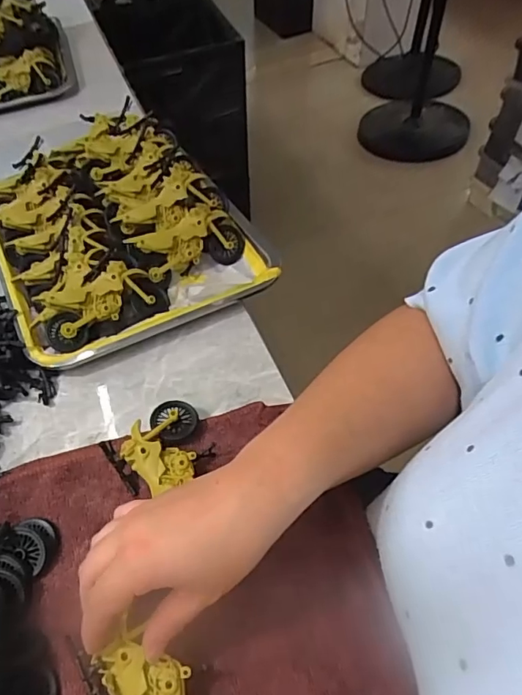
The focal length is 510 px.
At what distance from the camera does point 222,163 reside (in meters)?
1.42

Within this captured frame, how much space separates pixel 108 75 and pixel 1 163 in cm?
28.1

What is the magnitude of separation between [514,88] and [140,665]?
185.6 cm

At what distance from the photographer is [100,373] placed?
44.9cm

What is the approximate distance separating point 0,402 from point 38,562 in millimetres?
168

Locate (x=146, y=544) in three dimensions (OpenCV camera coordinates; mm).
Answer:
(-58, 100, 239)

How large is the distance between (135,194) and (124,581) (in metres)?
0.43

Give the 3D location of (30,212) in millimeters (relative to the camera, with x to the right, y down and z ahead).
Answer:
(-256, -145, 546)

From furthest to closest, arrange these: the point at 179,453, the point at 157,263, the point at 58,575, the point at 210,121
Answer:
1. the point at 210,121
2. the point at 157,263
3. the point at 179,453
4. the point at 58,575

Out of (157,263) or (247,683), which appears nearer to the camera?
(247,683)

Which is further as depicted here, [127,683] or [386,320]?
[386,320]

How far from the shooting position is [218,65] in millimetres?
1297

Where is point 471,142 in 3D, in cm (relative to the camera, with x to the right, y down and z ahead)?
(81.6, -79.9, 228.0)

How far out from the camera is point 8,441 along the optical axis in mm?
400

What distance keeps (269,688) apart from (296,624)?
40 millimetres

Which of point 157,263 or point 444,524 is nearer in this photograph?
point 444,524

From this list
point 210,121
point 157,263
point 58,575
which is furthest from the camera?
point 210,121

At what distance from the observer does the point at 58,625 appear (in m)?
0.29

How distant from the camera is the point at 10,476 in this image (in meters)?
0.36

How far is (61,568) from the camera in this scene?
32.1cm

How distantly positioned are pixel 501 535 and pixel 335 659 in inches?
5.43

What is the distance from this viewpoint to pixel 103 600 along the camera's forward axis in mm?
240

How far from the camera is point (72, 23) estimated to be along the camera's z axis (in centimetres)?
106.2
